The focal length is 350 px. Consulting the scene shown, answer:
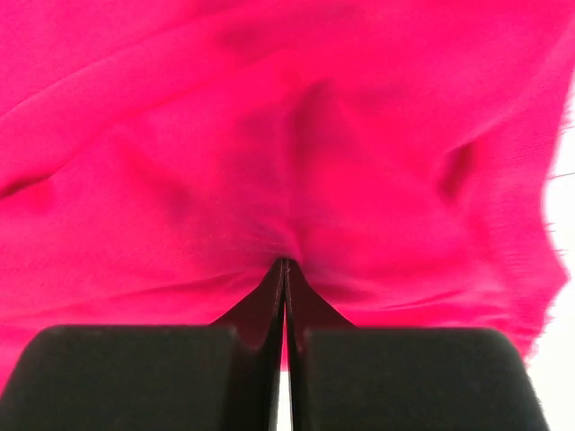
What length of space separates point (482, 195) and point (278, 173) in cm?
7.7

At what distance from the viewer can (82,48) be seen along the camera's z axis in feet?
0.343

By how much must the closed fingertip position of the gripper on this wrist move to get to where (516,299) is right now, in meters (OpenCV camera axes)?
(0.103, 0.017, 0.007)

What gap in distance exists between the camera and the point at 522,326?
167mm

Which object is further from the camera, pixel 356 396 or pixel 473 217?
pixel 473 217

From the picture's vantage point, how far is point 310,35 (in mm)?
105

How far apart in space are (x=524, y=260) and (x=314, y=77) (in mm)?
116

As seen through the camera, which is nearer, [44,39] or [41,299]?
[44,39]

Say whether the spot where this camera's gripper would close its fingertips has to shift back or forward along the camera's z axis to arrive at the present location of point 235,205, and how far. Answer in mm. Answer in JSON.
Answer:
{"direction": "back", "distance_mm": 21}

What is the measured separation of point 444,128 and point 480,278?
0.067 m

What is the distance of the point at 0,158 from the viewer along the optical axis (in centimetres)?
11.6

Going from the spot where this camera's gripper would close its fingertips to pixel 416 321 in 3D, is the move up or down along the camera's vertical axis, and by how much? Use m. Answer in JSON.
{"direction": "down", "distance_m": 0.027}

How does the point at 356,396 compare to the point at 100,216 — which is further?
the point at 100,216

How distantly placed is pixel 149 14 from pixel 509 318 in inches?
7.42

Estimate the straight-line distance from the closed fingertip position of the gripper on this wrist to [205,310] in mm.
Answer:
39

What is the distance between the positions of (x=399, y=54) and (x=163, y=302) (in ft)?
0.419

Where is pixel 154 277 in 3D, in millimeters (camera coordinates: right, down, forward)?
(-53, 23, 139)

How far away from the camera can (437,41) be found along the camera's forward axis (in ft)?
0.348

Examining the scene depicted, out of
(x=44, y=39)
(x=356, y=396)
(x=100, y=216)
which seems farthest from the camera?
(x=100, y=216)

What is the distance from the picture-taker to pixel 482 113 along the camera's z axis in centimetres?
11.4

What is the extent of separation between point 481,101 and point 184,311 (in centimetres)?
13.6

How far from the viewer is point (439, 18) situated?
0.103 metres

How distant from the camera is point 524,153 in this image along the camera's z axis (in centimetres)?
12.6

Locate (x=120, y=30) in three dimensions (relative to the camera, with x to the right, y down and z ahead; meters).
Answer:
(-0.049, -0.056, 0.103)

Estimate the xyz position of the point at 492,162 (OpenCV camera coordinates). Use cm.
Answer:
(7.4, -2.0, 12.6)

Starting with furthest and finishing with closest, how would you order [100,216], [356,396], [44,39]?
[100,216] > [44,39] > [356,396]

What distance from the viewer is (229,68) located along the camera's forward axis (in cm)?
10.9
